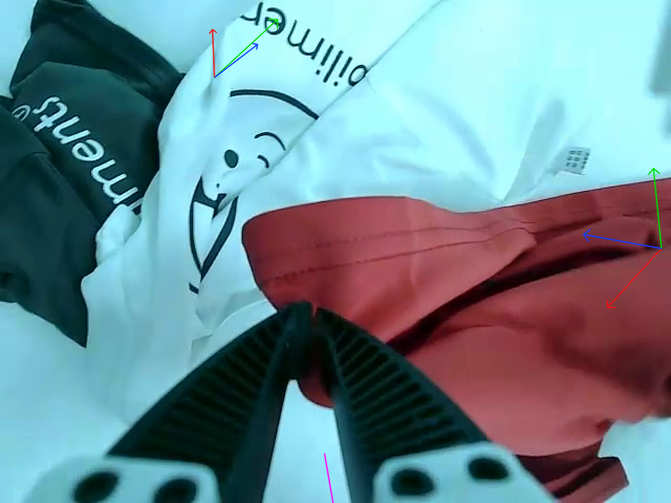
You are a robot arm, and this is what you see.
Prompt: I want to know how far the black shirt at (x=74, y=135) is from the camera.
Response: 9.1 inches

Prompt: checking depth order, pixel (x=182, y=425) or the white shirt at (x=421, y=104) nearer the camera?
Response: pixel (x=182, y=425)

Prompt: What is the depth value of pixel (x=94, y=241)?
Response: 8.6 inches

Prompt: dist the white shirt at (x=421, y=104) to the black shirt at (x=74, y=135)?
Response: 6.9 inches

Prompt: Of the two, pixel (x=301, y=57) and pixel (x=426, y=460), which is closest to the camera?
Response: pixel (x=426, y=460)

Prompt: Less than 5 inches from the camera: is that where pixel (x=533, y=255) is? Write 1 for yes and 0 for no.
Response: 0

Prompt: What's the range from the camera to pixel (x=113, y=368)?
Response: 9.0 inches

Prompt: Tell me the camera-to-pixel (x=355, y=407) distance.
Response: 3.7 inches

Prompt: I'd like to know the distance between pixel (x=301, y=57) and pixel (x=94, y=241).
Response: 5.5 inches

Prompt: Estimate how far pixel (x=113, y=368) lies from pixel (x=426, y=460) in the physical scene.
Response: 7.7 inches

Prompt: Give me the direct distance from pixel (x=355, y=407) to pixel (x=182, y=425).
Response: 1.3 inches

